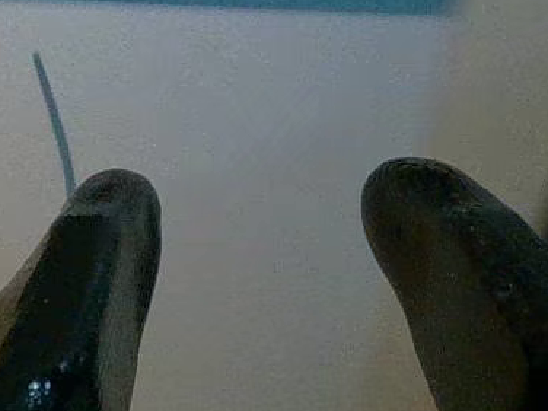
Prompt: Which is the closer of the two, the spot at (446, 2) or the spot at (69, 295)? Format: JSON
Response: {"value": "spot at (69, 295)"}

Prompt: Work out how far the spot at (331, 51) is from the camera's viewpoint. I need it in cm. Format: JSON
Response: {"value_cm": 38.9}

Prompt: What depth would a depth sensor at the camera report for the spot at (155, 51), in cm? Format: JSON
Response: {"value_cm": 39.8}

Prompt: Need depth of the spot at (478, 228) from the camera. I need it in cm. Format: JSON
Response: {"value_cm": 7.7}

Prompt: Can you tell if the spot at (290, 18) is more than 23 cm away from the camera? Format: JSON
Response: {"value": true}

